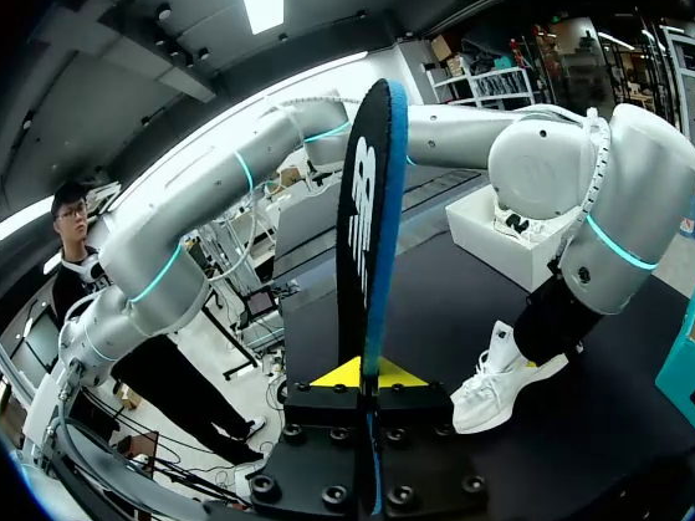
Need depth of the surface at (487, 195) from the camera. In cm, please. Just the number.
80
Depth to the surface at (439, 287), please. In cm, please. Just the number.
72
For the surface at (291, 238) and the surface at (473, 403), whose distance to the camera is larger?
surface at (291, 238)
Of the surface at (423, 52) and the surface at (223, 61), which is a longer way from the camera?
surface at (423, 52)
